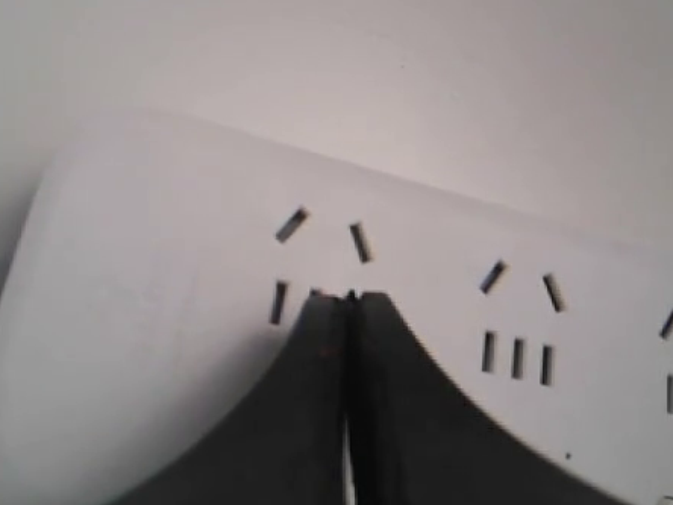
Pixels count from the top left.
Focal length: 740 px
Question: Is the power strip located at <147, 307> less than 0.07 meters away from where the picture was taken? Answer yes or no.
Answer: no

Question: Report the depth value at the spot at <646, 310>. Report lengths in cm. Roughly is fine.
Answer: ~15 centimeters

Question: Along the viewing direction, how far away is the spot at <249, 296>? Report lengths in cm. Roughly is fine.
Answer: ~13 centimeters

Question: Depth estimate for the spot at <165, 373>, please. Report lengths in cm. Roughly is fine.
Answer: ~12 centimeters

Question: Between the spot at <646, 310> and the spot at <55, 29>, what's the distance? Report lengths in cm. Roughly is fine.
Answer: ~14 centimeters

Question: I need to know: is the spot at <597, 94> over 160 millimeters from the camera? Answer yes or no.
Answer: yes

